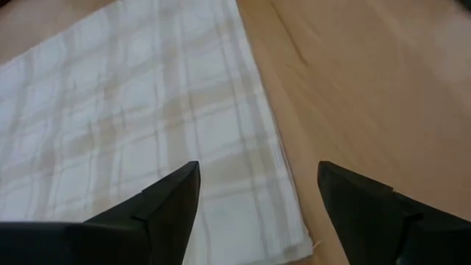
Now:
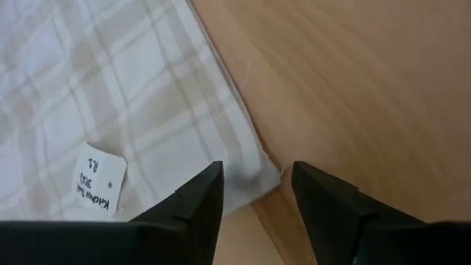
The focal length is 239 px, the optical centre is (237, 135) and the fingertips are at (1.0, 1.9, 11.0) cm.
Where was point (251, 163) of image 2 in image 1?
[294, 233]
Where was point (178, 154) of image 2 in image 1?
[234, 209]
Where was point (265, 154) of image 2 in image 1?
[306, 229]
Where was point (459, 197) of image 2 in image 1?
out of view
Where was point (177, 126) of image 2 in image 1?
[238, 187]
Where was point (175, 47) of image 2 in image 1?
[250, 127]
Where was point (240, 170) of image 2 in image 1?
[285, 237]
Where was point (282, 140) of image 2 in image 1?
[321, 222]
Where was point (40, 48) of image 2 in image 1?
[136, 91]
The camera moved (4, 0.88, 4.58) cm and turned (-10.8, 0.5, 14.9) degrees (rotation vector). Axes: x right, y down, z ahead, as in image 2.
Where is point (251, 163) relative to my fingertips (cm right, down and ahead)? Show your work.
In image 1: (294, 233)
Lens distortion: small
With the camera's turn undone = (294, 233) rotated by (10.8, -0.5, -14.9) degrees = (305, 168)
Disparity in x = 305 - 251 = 54 px
Pixels from centre = 305 - 237 = 68 px
Depth = (focal length * move right - pixels from centre * move ahead) / disparity = (239 * 4 - 68 * 4.58) / 54 = (956 - 311.44) / 54 = 644.56 / 54 = 11.9 cm
Right of the camera = (x - centre x) * depth / focal length = (251 - 237) * 11.9 / 239 = 0.7 cm
Down from the camera = (y - centre y) * depth / focal length = (163 - 135) * 11.9 / 239 = 1.4 cm
From the fingertips = (right, down, depth) - fingertips = (0.7, 1.4, 11.9) - (1.0, 1.9, 11.0) = (-0.3, -0.5, 0.9) cm
If I closed now, would that point be between the fingertips? maybe
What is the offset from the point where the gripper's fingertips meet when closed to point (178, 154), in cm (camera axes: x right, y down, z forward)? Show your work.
In image 1: (234, 209)
Lens distortion: small
With the camera's turn undone = (234, 209) rotated by (10.8, -0.5, -14.9) degrees = (245, 161)
Disparity in x = 245 - 178 = 67 px
Pixels from centre = 245 - 237 = 8 px
Depth = (focal length * move right - pixels from centre * move ahead) / disparity = (239 * 4 - 8 * 4.58) / 67 = (956 - 36.64) / 67 = 919.36 / 67 = 13.7 cm
Right of the camera = (x - centre x) * depth / focal length = (178 - 237) * 13.7 / 239 = -3.4 cm
Down from the camera = (y - centre y) * depth / focal length = (154 - 135) * 13.7 / 239 = 1.1 cm
From the fingertips = (right, down, depth) - fingertips = (-3.4, 1.1, 13.7) - (1.0, 1.9, 11.0) = (-4.4, -0.8, 2.7) cm
If I closed now, would that point be between the fingertips? no
